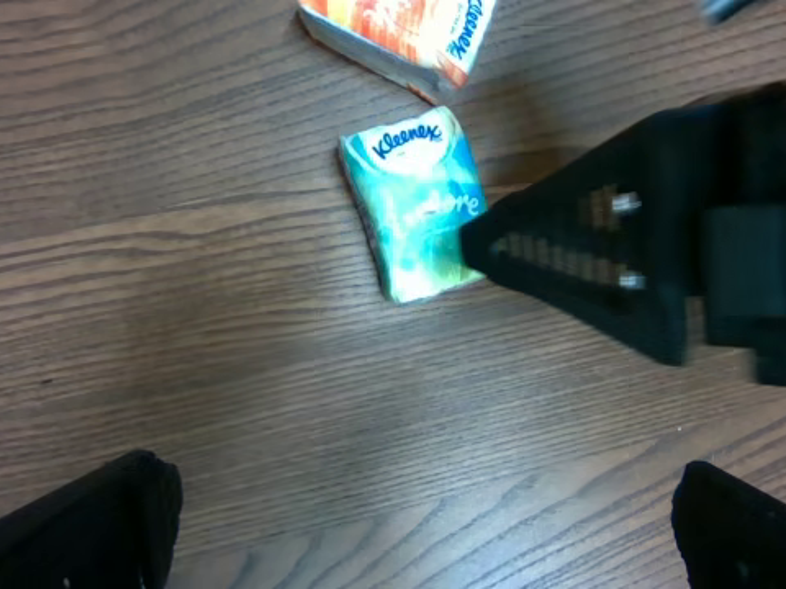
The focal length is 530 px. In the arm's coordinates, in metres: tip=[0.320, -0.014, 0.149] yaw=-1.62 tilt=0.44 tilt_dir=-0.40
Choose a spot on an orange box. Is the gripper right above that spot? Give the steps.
Orange box: at (410, 38)
Spot straight below the gripper: (366, 351)
Gap right in the image ≈ 0.015 m
Gap up in the image ≈ 0.133 m
Image right, in the arm's axes = (cos(yaw), sin(yaw)) = (cos(-1.62), sin(-1.62)) = (-0.049, -0.999)
Image up, in the arm's axes = (-sin(yaw), cos(yaw)) = (0.999, -0.049)
Move = gap right × image right + gap up × image up = 0.015 × (-0.049, -0.999) + 0.133 × (0.999, -0.049) = (0.132, -0.022) m
Target = tip + move = (0.320, -0.014) + (0.132, -0.022) = (0.452, -0.036) m
Distance to move = √(0.132² + (-0.022)²) = 0.134 m
Lined up (within 0.02 m)? 0.134 ≥ 0.02, so no
